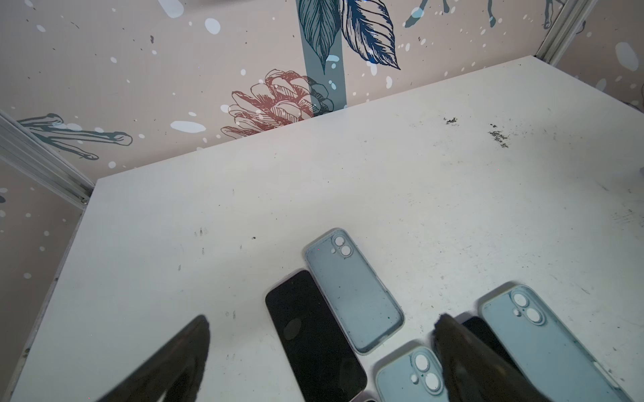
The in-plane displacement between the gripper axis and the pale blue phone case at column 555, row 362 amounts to twenty-six centimetres to the right and eighteen centimetres down.
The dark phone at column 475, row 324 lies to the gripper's right.
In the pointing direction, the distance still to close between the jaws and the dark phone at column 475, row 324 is eleven centimetres.
